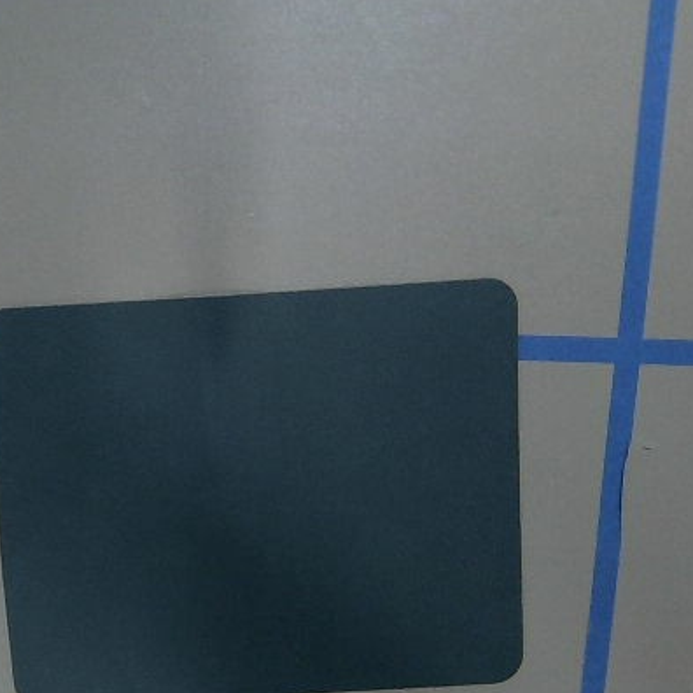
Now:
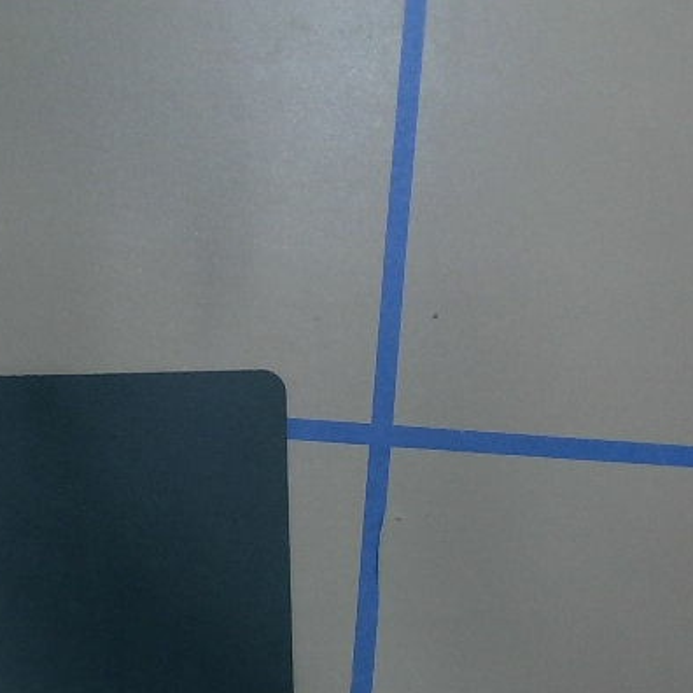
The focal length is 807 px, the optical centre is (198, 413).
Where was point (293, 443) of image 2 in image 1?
[524, 364]
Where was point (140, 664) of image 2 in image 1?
[349, 621]
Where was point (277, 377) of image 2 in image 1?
[506, 286]
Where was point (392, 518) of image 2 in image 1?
[639, 448]
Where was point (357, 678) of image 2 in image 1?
[594, 628]
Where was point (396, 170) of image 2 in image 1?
[654, 23]
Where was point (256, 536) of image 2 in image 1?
[480, 474]
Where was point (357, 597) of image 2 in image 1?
[596, 539]
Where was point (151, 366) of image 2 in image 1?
[355, 280]
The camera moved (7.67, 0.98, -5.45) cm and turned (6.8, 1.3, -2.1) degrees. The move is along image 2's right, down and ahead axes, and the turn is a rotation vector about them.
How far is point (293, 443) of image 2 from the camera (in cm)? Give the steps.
Same point in image 1: (524, 364)
Lens distortion: small
Corrected for the turn = (524, 364) rotated by (-6.8, -1.3, 2.1) degrees = (503, 471)
Parallax in x = 503 − 293 = 210 px
Pixels from centre = 503 − 198 = 305 px
Depth = (focal length × move right − pixels from centre × move ahead) / parallax = (807 × 7.67 − 305 × (-5.45)) / 210 = (6189.69 − (-1662.25)) / 210 = 7851.94 / 210 = 37.4 cm
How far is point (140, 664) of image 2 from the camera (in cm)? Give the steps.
Same point in image 1: (349, 621)
Lens distortion: small
Corrected for the turn = (349, 621) rotated by (-6.8, -1.3, 2.1) degrees = (326, 731)
Parallax in x = 326 − 140 = 186 px
Pixels from centre = 326 − 198 = 128 px
Depth = (focal length × move right − pixels from centre × move ahead) / parallax = (807 × 7.67 − 128 × (-5.45)) / 186 = (6189.69 − (-697.6)) / 186 = 6887.29 / 186 = 37.0 cm
